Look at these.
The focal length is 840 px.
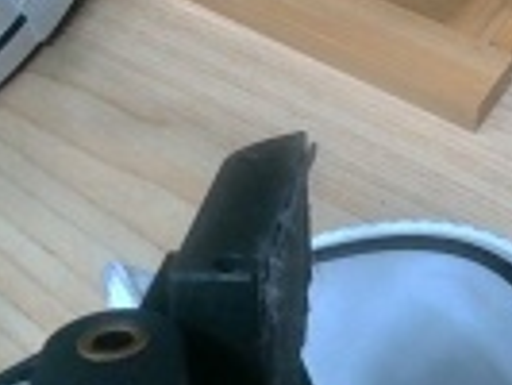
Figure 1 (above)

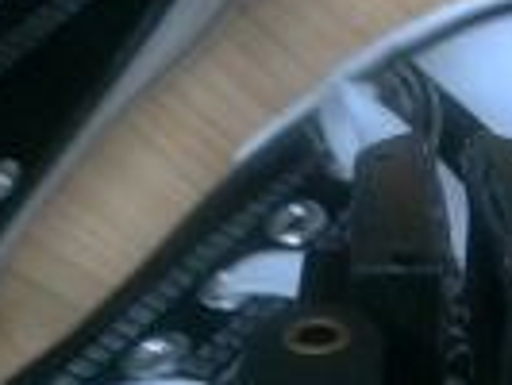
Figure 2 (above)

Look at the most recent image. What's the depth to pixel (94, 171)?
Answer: 20.2 cm
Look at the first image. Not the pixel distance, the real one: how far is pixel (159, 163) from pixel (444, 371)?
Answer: 10.9 cm
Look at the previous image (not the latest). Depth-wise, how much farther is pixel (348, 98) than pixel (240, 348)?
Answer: 14.1 cm
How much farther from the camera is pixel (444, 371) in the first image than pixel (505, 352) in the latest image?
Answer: 4.4 cm
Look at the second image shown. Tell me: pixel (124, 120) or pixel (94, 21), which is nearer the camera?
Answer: pixel (94, 21)
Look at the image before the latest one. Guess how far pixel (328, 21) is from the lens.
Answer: 22.0 cm
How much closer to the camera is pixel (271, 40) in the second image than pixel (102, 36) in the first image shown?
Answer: 3.3 cm
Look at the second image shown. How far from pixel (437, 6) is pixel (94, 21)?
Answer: 9.1 cm
